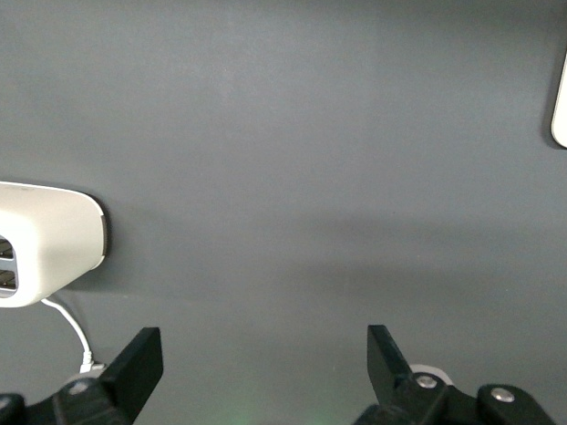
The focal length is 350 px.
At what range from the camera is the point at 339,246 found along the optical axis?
570mm

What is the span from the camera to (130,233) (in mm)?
591

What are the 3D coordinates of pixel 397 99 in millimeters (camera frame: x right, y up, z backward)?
(167, 164, -512)

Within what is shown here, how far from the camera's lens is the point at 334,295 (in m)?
0.590

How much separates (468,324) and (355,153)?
0.346 m

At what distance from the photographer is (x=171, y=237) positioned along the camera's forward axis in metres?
0.587

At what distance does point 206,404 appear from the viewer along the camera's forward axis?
660 millimetres

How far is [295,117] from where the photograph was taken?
0.529 metres

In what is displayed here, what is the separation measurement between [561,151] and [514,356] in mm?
345

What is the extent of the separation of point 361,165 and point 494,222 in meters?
0.228

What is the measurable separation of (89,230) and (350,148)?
415 millimetres

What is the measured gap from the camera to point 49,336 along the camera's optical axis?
25.62 inches

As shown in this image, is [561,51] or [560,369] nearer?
[561,51]

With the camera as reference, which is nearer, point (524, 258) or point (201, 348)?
point (524, 258)

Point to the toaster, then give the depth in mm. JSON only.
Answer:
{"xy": [45, 243], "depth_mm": 447}

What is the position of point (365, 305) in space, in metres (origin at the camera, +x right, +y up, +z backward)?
(0.139, -0.155, -0.590)

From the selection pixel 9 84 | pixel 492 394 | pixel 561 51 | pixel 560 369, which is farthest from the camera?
pixel 560 369

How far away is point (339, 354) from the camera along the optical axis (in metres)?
0.615
